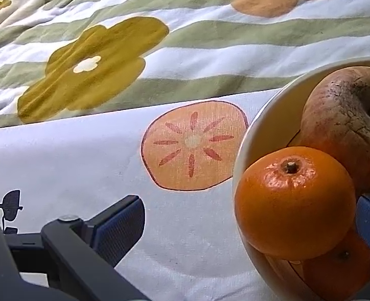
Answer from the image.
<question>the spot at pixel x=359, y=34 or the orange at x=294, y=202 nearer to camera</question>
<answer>The orange at x=294, y=202.</answer>
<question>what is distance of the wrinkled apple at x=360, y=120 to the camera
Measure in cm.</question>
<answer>17.9 cm.</answer>
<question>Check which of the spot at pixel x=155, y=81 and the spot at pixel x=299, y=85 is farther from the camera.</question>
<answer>The spot at pixel x=155, y=81.</answer>
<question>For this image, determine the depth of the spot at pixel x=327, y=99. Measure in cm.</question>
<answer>19.0 cm.</answer>
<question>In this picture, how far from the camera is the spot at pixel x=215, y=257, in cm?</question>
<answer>22.4 cm.</answer>
